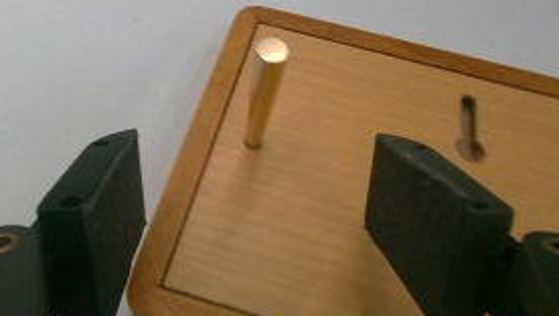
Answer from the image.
[INFO] range to the upright peg at pixel (266, 90): 0.105 m
[INFO] pixel (555, 100) distance from viewpoint: 0.160 m
[INFO] depth reading for pixel (495, 258): 0.074 m
[INFO] estimated 3D distance, the upright peg at pixel (266, 90) to pixel (96, 302): 0.060 m
[INFO] range to pixel (80, 207): 0.067 m
[INFO] estimated depth of pixel (240, 118): 0.135 m
[INFO] camera distance pixel (134, 124) minus pixel (284, 314): 0.051 m
[INFO] camera depth of pixel (96, 302): 0.070 m
